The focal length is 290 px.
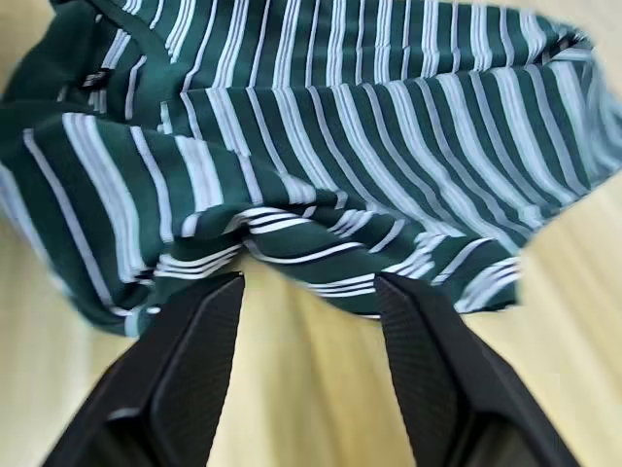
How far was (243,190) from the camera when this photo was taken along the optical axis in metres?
0.143

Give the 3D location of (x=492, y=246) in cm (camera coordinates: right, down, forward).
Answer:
(9.5, -0.3, 15.7)

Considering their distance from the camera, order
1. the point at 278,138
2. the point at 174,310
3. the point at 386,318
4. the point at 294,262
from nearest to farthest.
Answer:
1. the point at 174,310
2. the point at 386,318
3. the point at 294,262
4. the point at 278,138

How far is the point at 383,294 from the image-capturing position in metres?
0.093

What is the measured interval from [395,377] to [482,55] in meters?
0.268

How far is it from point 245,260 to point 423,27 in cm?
24.5

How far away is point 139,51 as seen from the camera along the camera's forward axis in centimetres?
18.9

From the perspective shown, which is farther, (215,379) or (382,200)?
(382,200)

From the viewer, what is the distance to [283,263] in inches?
5.57

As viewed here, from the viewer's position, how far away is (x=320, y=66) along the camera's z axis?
215mm

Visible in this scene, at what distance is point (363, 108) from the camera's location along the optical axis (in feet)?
0.653

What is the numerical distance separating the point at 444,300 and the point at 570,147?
0.220 m

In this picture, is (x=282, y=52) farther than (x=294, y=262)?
Yes

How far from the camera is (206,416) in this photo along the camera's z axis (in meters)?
0.069

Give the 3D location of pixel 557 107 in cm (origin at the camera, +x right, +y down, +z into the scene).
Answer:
(17.7, -10.5, 21.1)

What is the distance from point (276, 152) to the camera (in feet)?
0.585

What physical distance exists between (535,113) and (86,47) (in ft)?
0.989

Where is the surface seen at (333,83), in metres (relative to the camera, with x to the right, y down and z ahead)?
(0.015, -0.120, 0.210)

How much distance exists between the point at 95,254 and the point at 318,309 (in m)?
0.105

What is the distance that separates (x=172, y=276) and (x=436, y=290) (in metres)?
0.107

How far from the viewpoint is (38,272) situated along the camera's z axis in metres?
0.140

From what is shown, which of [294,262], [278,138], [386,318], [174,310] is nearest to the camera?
[174,310]

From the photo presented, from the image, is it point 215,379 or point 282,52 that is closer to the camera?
point 215,379
